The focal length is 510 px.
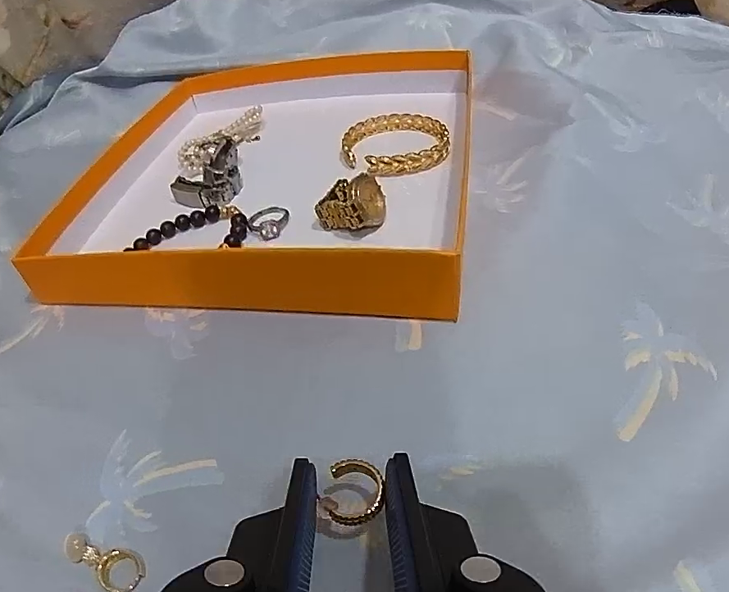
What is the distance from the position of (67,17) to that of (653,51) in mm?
550

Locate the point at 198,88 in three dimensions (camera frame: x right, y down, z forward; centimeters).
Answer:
(-12.2, -15.8, 34.5)

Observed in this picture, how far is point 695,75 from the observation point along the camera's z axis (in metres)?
0.27

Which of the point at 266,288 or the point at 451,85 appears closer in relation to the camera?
the point at 266,288

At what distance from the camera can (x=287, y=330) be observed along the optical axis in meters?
0.19

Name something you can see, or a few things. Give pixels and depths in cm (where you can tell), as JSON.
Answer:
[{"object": "orange tray", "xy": [242, 284], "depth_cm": 18.6}, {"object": "gold ring", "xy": [351, 495]}, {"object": "gold watch", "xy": [353, 201], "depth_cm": 21.5}, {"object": "gold bracelet", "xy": [398, 143]}]

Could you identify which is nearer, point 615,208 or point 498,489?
point 498,489

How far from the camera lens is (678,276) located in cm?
18.0

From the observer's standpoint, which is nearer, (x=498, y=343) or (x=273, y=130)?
(x=498, y=343)

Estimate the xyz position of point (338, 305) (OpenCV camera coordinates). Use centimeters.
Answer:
(-0.9, 0.3, 18.5)

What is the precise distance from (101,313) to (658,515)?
0.752 ft

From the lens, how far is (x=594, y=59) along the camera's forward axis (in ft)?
0.97

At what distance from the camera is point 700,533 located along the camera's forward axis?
109 millimetres

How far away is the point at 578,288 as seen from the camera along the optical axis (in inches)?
7.21

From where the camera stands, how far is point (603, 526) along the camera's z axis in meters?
0.12

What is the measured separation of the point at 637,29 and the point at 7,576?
19.23 inches

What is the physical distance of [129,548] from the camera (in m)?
0.13

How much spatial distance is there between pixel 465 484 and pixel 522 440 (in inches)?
0.89
